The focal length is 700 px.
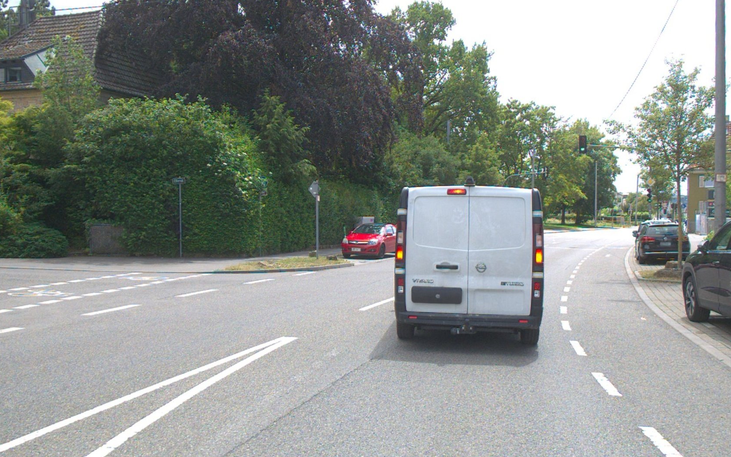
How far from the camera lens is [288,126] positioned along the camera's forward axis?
29.8 metres

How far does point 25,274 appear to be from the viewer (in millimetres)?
19449

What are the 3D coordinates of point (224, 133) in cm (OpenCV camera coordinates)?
(-572, -368, 2835)

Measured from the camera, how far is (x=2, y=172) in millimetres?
24780

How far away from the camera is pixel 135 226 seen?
25325 mm

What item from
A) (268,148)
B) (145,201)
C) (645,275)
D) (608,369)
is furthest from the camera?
(268,148)

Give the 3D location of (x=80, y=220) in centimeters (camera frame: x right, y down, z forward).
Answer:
(-1055, -27, 2593)

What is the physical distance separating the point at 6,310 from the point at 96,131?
13.9 meters

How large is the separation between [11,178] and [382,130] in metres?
20.3

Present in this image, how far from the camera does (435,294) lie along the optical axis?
27.7 ft

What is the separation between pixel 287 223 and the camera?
2985 centimetres

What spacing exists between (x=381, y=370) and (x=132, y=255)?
19.9 m

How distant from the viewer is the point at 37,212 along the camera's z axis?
25.6m

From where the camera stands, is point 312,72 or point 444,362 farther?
point 312,72

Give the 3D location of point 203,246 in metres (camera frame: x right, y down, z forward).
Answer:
(-6.06, 0.64, 26.20)

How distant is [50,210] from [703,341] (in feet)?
82.9

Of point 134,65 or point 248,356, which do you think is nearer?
point 248,356

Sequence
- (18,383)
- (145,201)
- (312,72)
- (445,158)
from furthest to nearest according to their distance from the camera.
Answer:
(445,158)
(312,72)
(145,201)
(18,383)

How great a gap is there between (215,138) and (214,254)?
4132mm

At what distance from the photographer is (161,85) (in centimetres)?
3711

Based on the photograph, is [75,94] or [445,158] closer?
[75,94]

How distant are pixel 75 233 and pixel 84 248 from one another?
4.09 ft

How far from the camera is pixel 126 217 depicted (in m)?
25.2
